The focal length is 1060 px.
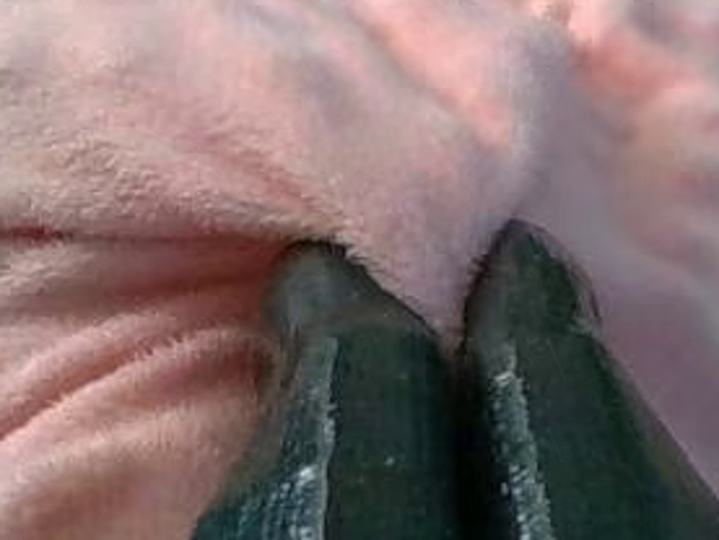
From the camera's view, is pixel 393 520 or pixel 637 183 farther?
pixel 637 183

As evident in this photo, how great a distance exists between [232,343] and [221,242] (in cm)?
1.0

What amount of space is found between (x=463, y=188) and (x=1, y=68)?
6.3cm

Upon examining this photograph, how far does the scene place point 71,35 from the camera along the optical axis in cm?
12.7

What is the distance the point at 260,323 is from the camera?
0.328 ft

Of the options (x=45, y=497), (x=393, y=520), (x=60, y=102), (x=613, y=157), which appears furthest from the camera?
(x=613, y=157)

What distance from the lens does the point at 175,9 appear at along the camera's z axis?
12.7cm

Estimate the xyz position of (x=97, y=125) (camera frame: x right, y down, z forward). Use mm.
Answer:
(-29, -16, 114)

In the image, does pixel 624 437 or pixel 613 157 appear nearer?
pixel 624 437

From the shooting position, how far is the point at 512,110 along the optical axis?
0.376 ft

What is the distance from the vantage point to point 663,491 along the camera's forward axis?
0.06m

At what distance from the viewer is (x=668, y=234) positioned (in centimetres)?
12.9

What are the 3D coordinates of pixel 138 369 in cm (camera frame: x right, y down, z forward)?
(-2.2, 1.0, 10.3)

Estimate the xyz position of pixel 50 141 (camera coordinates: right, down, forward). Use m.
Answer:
(-0.035, -0.014, 0.116)

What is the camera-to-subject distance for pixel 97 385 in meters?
0.10

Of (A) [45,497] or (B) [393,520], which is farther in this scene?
(A) [45,497]

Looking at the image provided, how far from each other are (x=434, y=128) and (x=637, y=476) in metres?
0.05

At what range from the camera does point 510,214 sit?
0.333 ft

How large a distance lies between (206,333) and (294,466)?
0.133 feet

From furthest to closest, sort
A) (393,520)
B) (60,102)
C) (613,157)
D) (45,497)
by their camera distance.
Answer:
(613,157) > (60,102) > (45,497) > (393,520)

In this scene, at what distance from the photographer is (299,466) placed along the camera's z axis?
0.217ft

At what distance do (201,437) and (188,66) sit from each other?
0.139ft

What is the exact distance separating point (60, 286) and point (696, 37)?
0.385 ft
